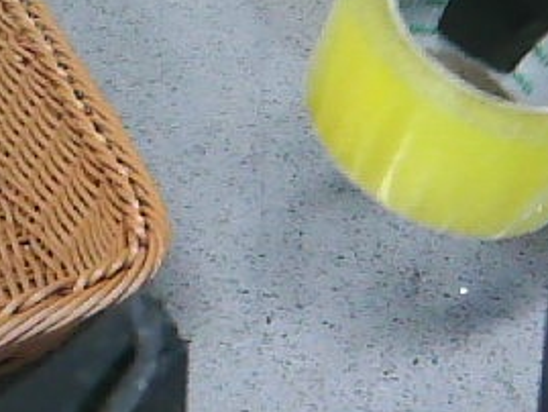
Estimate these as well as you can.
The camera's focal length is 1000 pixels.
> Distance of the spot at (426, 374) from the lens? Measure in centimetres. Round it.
39 cm
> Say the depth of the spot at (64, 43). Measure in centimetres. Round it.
43 cm
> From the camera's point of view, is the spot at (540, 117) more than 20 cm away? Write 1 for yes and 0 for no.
1
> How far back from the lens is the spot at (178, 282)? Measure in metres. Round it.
0.42 m
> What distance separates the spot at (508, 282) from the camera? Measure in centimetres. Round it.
43 cm
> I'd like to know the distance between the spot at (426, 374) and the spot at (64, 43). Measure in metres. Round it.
0.20 m
